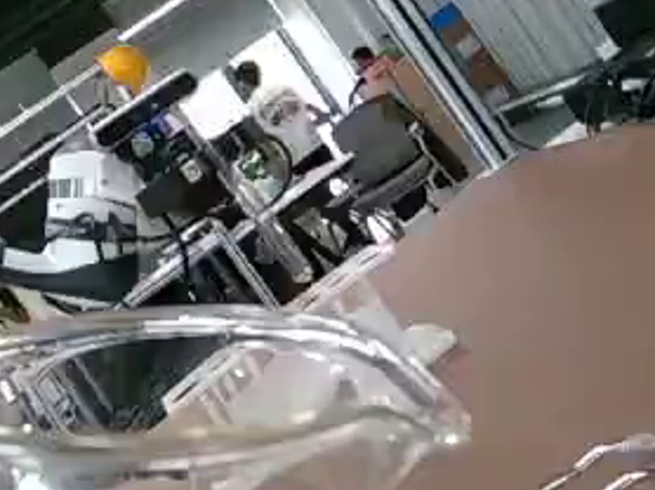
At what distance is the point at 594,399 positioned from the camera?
52.3cm

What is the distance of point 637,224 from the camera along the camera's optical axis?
0.740 m

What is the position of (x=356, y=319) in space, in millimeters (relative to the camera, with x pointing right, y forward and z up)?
(24, 780, -63)

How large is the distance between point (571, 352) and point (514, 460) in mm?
114

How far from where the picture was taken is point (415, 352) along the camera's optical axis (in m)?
0.775

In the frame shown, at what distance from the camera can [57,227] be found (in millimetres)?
648

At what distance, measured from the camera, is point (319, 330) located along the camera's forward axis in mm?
144

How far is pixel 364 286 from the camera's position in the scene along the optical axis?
0.789 meters

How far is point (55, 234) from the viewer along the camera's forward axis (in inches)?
25.61

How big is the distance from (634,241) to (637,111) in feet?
1.275

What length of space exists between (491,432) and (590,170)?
19.51 inches

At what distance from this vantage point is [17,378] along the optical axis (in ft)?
0.442

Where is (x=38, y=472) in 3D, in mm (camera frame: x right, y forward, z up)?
(-30, 94, -24)

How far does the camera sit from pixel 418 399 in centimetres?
11.8

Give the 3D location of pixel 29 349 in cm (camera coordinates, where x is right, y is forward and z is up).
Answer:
(-4.6, 13.7, -1.6)

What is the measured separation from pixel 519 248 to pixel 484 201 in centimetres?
30.7

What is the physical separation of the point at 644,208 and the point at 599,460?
1.185 ft
